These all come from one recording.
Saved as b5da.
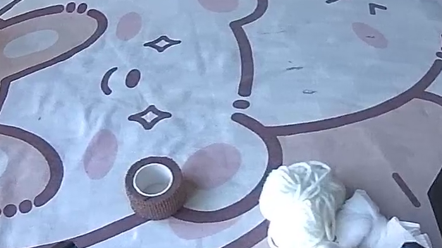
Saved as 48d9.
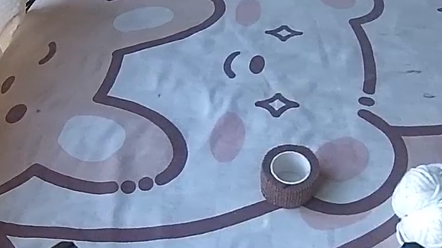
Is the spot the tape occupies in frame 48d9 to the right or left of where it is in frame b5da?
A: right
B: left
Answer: A
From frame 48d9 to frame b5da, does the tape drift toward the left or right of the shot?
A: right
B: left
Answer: B
